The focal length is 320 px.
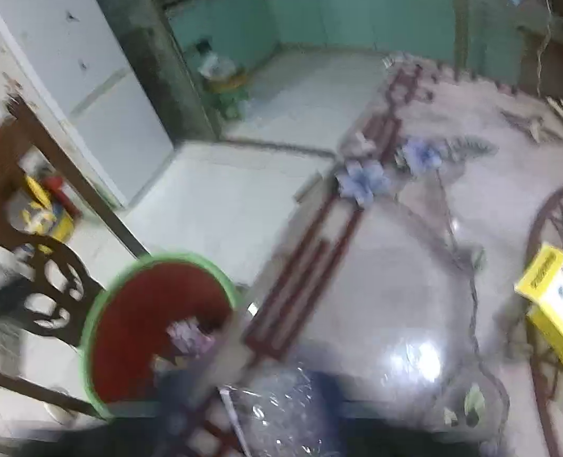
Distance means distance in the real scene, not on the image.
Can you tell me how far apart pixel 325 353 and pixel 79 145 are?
56.79 inches

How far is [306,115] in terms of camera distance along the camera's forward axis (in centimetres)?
175.6

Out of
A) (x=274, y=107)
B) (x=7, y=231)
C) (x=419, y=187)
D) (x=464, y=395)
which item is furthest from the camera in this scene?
(x=274, y=107)

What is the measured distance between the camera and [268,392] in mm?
226

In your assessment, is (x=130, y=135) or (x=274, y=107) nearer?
(x=130, y=135)

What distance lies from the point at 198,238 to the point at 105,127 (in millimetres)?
712

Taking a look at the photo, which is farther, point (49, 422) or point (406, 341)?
point (49, 422)

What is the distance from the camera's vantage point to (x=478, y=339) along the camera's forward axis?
0.219 metres

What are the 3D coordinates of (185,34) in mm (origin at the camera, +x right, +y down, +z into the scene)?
(-508, -1138, 1559)

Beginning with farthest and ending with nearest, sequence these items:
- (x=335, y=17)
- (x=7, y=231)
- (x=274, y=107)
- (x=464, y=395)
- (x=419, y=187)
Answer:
(x=335, y=17) > (x=274, y=107) > (x=7, y=231) > (x=419, y=187) > (x=464, y=395)

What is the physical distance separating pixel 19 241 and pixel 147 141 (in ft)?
4.387

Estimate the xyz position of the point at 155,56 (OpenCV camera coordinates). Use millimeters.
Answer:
(-609, -909, 1405)

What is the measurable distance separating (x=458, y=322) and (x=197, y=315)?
0.415 m

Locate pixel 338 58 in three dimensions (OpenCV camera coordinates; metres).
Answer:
(0.462, -1.310, 2.213)

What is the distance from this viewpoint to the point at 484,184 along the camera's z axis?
1.041 ft

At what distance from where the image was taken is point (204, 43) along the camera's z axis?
67.86 inches

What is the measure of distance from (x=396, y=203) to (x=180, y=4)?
73.91 inches

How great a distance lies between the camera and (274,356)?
0.800 ft

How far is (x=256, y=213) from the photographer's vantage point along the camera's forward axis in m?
1.358

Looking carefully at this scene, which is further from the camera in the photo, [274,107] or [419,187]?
[274,107]

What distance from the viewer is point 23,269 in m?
0.162

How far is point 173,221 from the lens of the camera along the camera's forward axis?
4.715ft

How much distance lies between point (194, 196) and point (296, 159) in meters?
0.518
